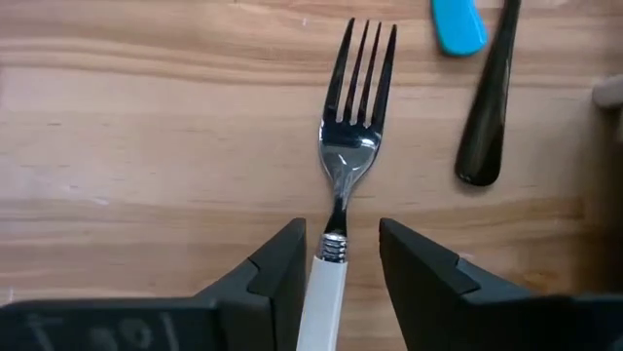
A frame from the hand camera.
> I want to add a text label beside the teal handle on its side away from the gripper. Should it go to the left or right of the teal handle?
A. left B. right
B.
> A stop to keep the teal handle from being dragged toward the gripper should go on which side of the teal handle, right or left, in the camera's view?
A. left B. right
A.
